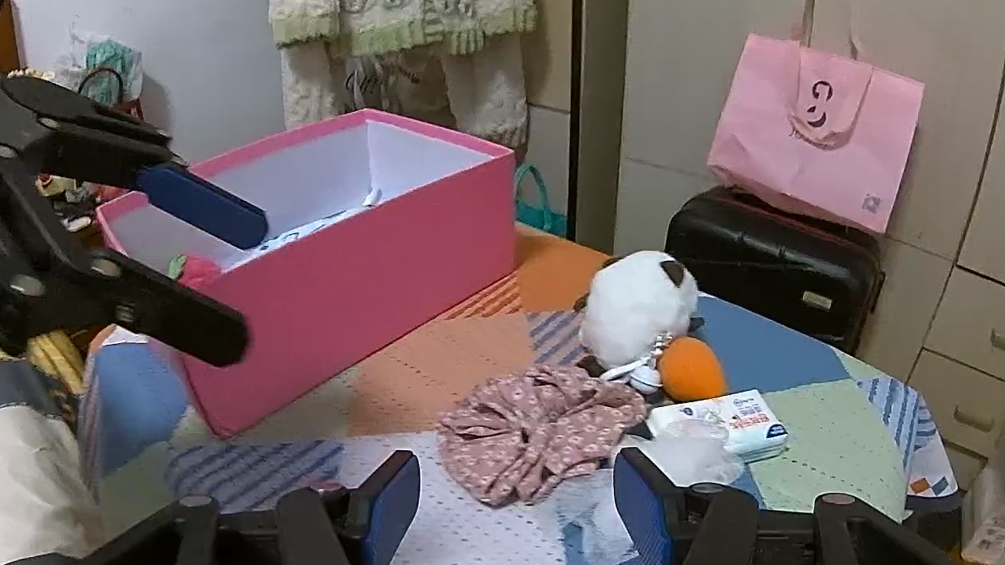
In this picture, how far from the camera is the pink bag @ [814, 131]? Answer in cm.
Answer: That's 79.6 cm.
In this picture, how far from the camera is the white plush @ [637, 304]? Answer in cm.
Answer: That's 36.7 cm.
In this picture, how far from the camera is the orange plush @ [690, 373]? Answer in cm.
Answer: That's 35.3 cm.
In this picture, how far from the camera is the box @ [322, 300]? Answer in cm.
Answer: That's 36.0 cm.
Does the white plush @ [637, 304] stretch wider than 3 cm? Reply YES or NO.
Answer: YES
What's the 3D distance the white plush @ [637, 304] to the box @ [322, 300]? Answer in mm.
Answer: ~197 mm
